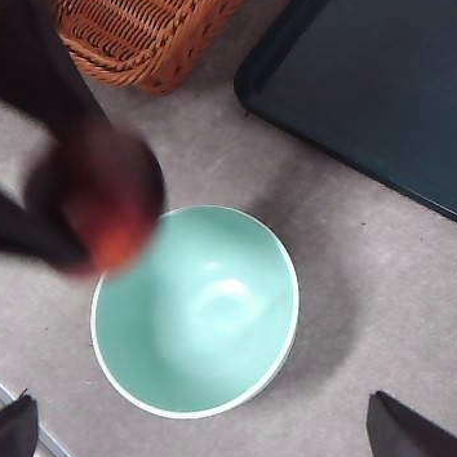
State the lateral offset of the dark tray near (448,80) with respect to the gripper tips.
Right: 0.154 metres.
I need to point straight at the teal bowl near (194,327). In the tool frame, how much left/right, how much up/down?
Left: 0.006 metres, down: 0.092 metres.
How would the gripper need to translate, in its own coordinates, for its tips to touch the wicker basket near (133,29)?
Left: 0.055 metres, up: 0.085 metres, forward: 0.400 metres.
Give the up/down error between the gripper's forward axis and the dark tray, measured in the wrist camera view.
Up: 0.052 metres.
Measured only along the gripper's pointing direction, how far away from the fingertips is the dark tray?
0.282 metres.
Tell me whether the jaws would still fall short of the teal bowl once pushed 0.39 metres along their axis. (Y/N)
N.
